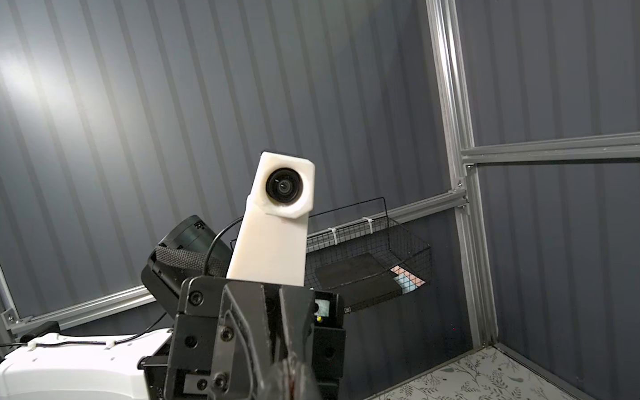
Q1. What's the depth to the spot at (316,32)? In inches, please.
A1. 25.9 inches

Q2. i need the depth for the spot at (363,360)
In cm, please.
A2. 75.7 centimetres

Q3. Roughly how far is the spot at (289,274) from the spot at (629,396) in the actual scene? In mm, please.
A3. 746 millimetres

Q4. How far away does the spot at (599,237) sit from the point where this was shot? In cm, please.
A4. 56.2 centimetres

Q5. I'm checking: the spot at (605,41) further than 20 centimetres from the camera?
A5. yes

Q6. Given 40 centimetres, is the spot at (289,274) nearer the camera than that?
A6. yes

